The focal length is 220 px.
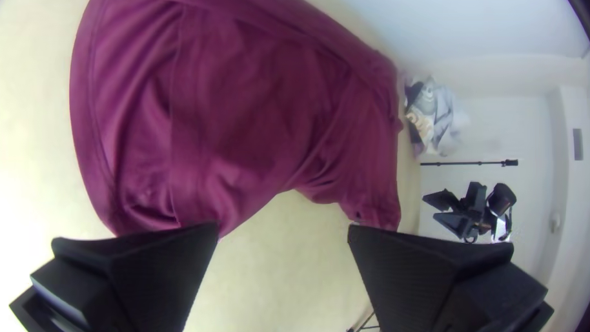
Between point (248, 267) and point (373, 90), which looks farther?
point (373, 90)

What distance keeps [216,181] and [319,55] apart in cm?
24.3

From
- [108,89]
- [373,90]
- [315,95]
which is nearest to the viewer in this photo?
[108,89]

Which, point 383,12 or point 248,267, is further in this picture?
point 383,12

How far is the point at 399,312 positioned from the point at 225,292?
179mm

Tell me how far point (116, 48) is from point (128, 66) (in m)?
0.023

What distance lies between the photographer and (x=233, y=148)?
0.192m

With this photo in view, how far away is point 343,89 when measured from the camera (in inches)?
13.61

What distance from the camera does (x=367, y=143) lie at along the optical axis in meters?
0.393

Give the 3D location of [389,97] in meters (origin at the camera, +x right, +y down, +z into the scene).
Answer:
(0.222, -0.161, 0.471)

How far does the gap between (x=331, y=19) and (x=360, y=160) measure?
276 millimetres

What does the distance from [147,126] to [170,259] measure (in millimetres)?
125

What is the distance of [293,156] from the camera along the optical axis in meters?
0.237

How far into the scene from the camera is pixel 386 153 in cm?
46.7

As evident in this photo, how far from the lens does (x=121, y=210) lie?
12.4 cm

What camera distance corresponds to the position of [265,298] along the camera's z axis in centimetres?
22.3

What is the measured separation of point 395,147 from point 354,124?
0.228m

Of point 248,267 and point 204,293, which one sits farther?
point 248,267

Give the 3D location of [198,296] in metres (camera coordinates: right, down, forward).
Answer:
(-0.088, 0.120, 0.166)

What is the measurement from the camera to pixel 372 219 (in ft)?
1.251

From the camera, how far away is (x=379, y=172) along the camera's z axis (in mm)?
430

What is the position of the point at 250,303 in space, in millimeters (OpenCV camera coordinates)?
(-47, 150, 207)

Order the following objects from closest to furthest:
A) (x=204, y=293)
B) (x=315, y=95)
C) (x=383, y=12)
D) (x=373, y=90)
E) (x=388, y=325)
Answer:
(x=388, y=325) < (x=204, y=293) < (x=315, y=95) < (x=373, y=90) < (x=383, y=12)
